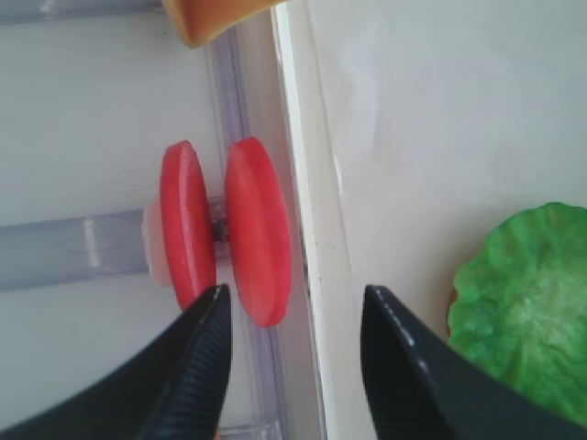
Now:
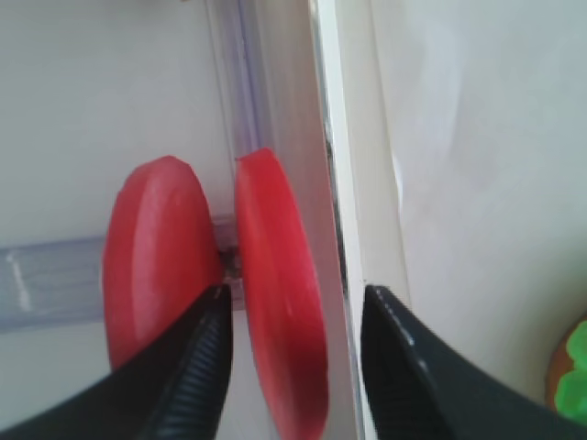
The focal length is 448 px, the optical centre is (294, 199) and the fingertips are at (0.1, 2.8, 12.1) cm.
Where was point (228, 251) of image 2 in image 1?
[218, 222]
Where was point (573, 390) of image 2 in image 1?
[459, 312]
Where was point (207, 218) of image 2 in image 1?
[205, 197]
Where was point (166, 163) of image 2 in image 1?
[186, 146]
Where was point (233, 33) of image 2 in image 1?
[224, 71]
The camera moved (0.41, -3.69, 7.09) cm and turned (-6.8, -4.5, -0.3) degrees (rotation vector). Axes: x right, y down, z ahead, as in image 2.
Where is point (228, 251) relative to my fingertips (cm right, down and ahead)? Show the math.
Same point in image 1: (218, 222)
Lens distortion: small
With the camera's turn undone = (218, 222) rotated by (6.8, 4.5, 0.3) degrees = (254, 168)
Parallax in y = 168 - 251 = -83 px
Pixels from centre = 168 - 199 = -31 px
Depth = (focal length × move down - pixels from centre × move ahead) / parallax = (448 × (-3.69) - (-31) × 7.09) / (-83) = (-1653.12 - (-219.79)) / (-83) = -1433.33 / (-83) = 17.3 cm
Right of the camera = (x - centre x) × depth / focal length = (228 - 294) × 17.3 / 448 = -2.5 cm
Down from the camera = (y - centre y) × depth / focal length = (251 - 199) × 17.3 / 448 = 2.0 cm
Offset = (right, down, depth) - fingertips = (-2.5, 2.0, 17.3) - (0.1, 2.8, 12.1) = (-2.6, -0.8, 5.2) cm
Between the fingers? no
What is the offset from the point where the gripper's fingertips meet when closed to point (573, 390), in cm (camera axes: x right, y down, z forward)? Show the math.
Same point in image 1: (459, 312)
Lens distortion: small
With the camera's turn undone = (459, 312) rotated by (6.8, 4.5, 0.3) degrees = (495, 260)
Parallax in y = 260 - 390 = -130 px
Pixels from centre = 260 - 199 = 61 px
Depth = (focal length × move down - pixels from centre × move ahead) / parallax = (448 × (-3.69) - 61 × 7.09) / (-130) = (-1653.12 - 432.49) / (-130) = -2085.61 / (-130) = 16.0 cm
Right of the camera = (x - centre x) × depth / focal length = (573 - 294) × 16.0 / 448 = 10.0 cm
Down from the camera = (y - centre y) × depth / focal length = (390 - 199) × 16.0 / 448 = 6.8 cm
Offset = (right, down, depth) - fingertips = (10.0, 6.8, 16.0) - (0.1, 2.8, 12.1) = (9.9, 4.0, 3.9) cm
Between the fingers? no
